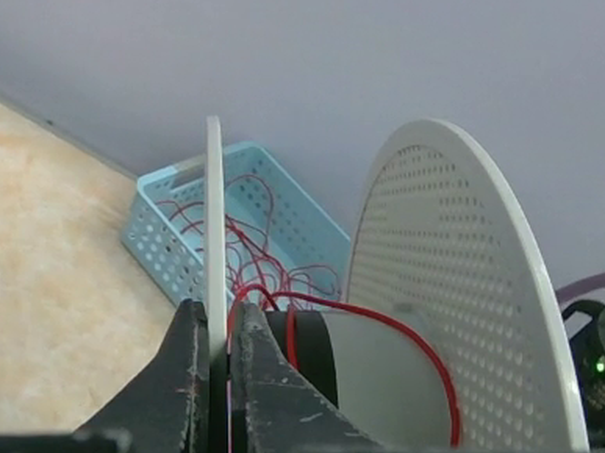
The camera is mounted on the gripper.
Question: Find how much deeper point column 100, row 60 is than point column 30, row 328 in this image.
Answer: 19.5 cm.

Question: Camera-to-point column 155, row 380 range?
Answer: 9.5 cm.

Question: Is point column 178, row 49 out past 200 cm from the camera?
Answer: No.

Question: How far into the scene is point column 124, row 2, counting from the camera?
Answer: 74.9 cm.

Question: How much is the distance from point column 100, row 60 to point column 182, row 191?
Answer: 19.6 cm.

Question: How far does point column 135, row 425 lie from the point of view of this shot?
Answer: 7.8 cm.

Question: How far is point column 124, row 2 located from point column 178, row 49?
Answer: 8.0 cm.

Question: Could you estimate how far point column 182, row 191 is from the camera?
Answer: 77.0 cm.

